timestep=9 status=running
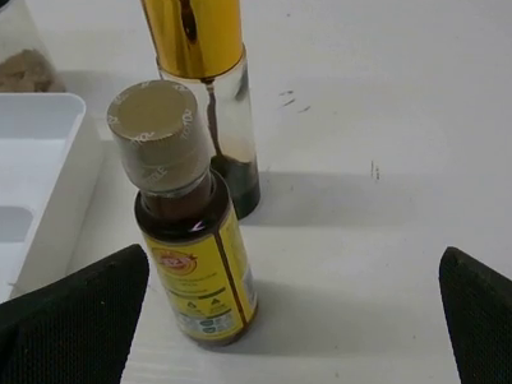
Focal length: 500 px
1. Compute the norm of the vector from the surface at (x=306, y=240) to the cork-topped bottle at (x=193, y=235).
Just about 12.7 cm.
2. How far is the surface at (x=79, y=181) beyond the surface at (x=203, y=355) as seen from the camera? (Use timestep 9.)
It's 5.5 cm farther away.
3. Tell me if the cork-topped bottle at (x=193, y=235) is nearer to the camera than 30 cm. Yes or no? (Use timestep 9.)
Yes
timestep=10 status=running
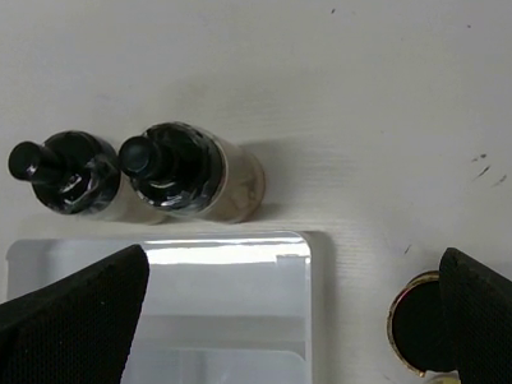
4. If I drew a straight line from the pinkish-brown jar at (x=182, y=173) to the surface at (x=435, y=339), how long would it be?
Estimated: 18.0 cm.
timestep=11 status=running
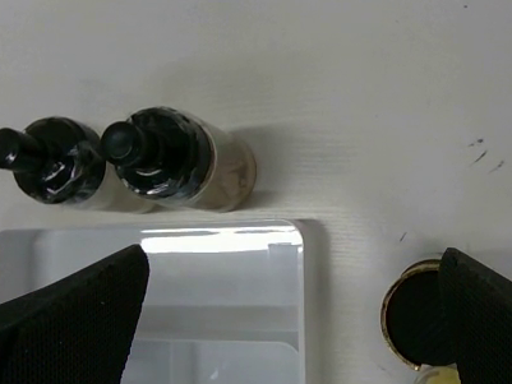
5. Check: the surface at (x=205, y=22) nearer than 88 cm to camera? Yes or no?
Yes
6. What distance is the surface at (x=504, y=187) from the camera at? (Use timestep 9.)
Estimated at 30.9 cm.
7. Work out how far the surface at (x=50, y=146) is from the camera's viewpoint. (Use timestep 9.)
Maybe 35.8 cm.
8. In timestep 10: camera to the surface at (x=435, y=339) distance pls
Close to 19.9 cm.
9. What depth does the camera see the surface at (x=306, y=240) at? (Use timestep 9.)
29.7 cm.
